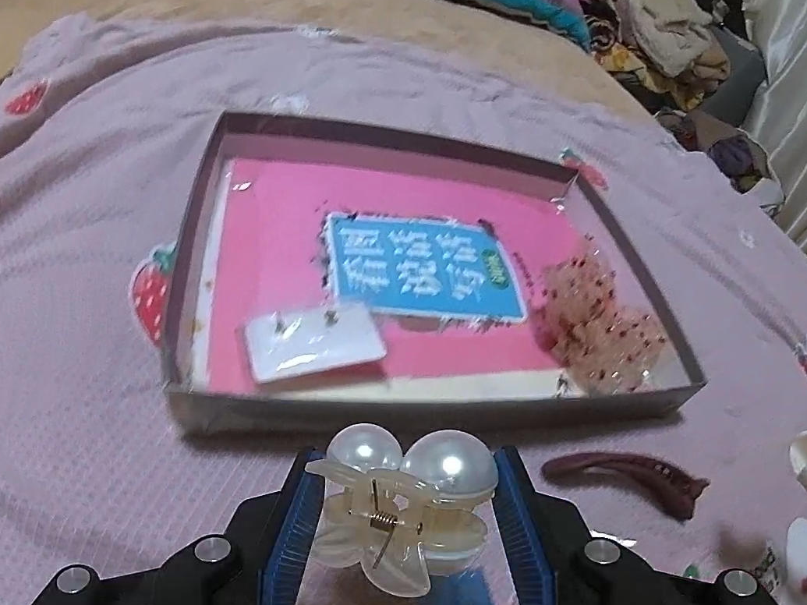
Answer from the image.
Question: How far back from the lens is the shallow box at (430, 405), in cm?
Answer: 20.2 centimeters

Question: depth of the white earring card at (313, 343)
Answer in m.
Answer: 0.230 meters

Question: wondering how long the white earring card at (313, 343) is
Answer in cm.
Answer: 6.6 centimeters

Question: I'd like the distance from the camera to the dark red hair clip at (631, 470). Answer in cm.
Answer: 23.4 centimeters

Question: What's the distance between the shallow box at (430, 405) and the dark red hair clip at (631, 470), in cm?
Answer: 12.5 centimeters

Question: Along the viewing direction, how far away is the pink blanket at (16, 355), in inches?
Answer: 7.2 inches

